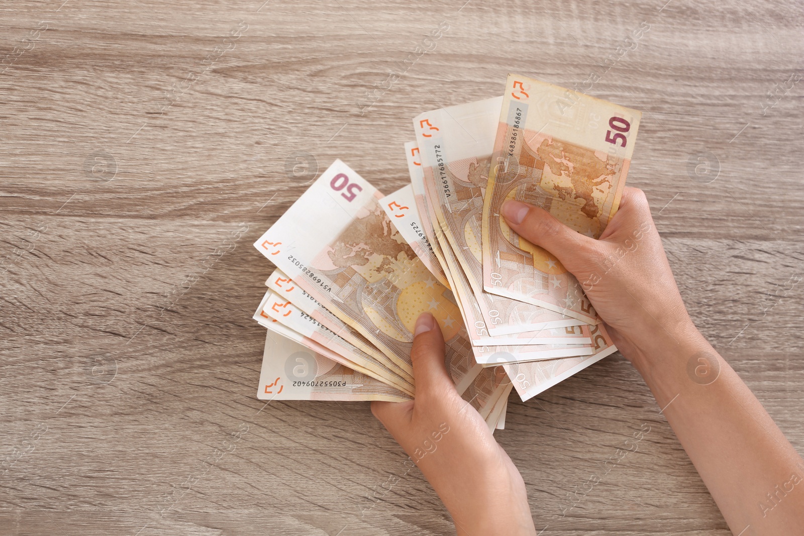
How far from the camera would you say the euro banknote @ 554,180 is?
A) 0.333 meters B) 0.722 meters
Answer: A
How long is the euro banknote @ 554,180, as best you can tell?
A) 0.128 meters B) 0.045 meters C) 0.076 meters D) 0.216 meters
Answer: A
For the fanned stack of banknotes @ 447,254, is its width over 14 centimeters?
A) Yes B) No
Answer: A
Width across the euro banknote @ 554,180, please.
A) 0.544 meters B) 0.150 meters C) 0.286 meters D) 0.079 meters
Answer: D
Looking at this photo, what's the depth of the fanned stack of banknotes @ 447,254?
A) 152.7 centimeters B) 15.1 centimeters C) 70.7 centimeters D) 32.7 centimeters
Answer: D
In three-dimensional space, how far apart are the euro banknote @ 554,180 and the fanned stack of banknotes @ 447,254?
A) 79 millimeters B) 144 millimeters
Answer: A
